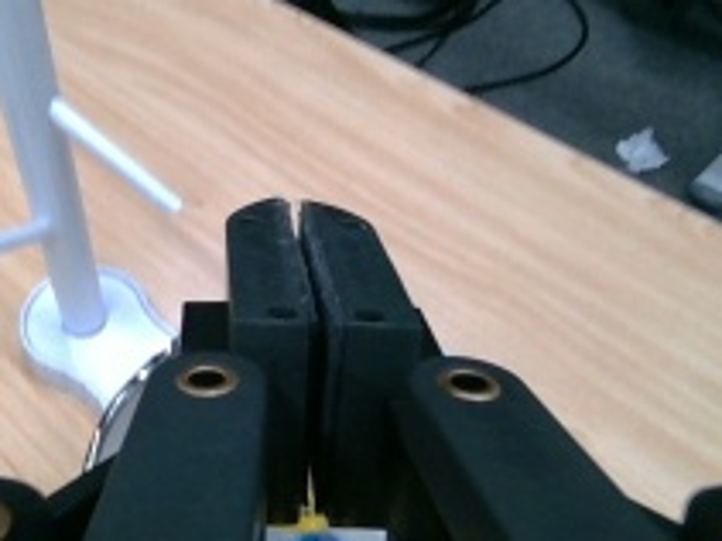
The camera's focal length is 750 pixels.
i need the depth for the point at (583, 285)
~38.1 centimetres
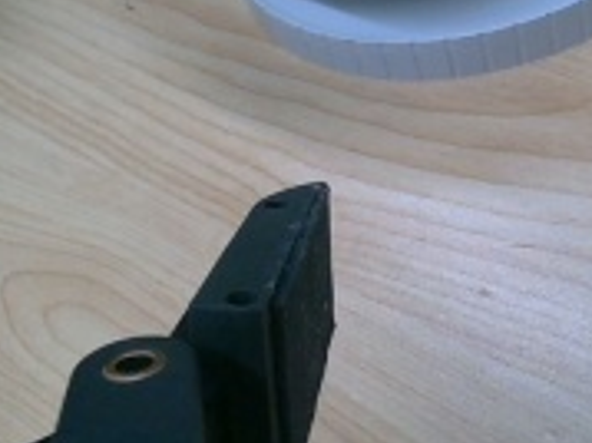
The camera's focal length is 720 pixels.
i need the depth for the point at (590, 338)
~15.1 centimetres
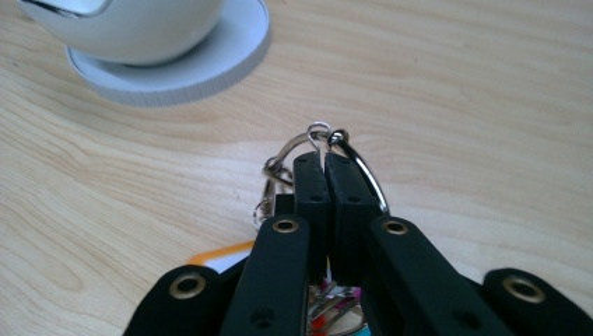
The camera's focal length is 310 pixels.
i need the depth for the point at (446, 105)
~22.4 centimetres
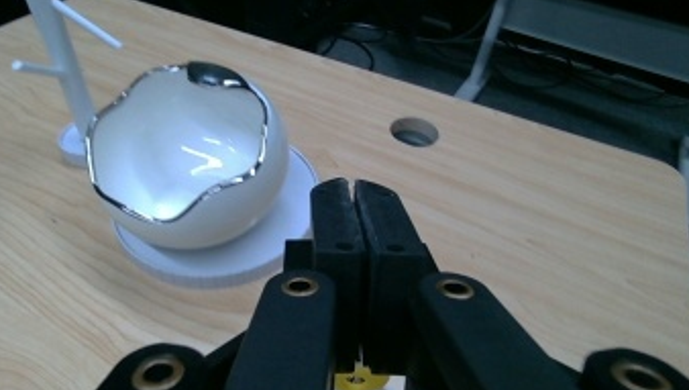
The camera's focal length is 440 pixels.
i need the depth for the point at (302, 15)
~175.4 centimetres
